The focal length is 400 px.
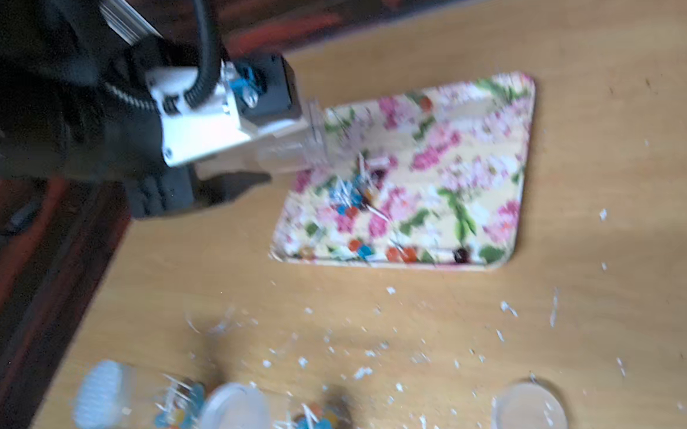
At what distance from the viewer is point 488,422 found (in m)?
0.280

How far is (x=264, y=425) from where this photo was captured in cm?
26.8

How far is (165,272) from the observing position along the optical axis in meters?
0.637

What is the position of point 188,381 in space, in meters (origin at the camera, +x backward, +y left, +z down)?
(-0.439, 0.160, 0.168)

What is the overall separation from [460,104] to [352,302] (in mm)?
243

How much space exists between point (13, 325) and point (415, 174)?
2.187ft

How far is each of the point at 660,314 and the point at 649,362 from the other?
34 millimetres

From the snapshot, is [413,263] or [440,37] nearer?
[413,263]

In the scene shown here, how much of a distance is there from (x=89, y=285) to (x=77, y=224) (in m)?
0.101

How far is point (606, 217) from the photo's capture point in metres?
0.300

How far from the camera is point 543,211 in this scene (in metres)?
0.336

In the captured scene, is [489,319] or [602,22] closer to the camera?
[489,319]

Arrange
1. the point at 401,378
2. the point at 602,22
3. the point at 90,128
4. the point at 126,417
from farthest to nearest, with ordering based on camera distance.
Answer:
the point at 602,22 > the point at 126,417 > the point at 401,378 > the point at 90,128

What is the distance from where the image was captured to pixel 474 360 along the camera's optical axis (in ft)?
1.017

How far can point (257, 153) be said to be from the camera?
28.7cm

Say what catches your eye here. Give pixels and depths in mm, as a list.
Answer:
- loose lid [529, 425]: 260 mm

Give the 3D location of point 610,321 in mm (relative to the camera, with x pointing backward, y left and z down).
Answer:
(-263, -203, 75)

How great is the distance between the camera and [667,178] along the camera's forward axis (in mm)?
287
